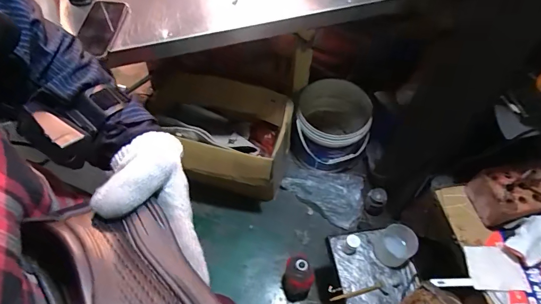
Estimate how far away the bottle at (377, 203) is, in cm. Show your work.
Edge pixels: (375, 188), (375, 216)
True size ≈ 9.5 cm
Apparent size = 216 - 188 = 28 px
Focal length ≈ 370 px
Depth = focal length × true size / apparent size = 370 × 9.5 / 28 = 125.5 cm
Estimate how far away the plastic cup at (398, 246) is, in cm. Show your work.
Edge pixels: (378, 261), (413, 230)
True size ≈ 12.1 cm
Apparent size = √((413 - 378)² + (261 - 230)²) = 47 px
Depth = focal length × true size / apparent size = 370 × 12.1 / 47 = 95.3 cm
